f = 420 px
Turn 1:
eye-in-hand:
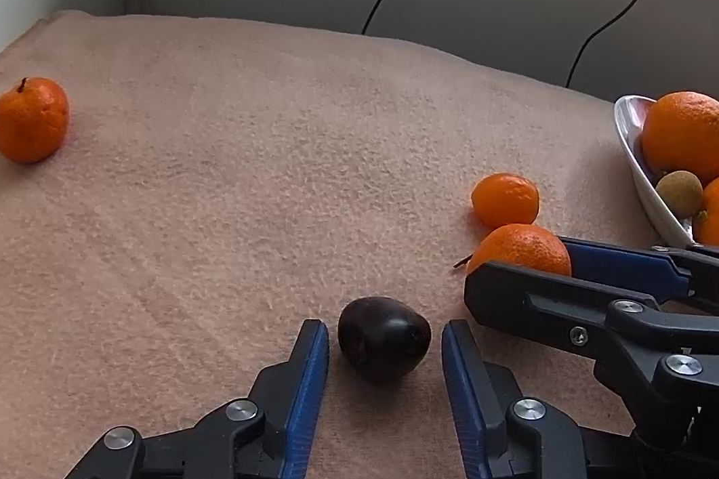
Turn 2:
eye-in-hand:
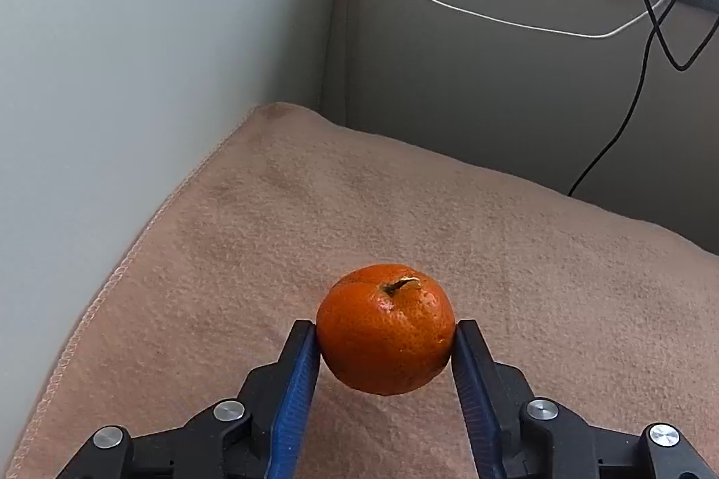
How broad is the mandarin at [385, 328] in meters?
0.038
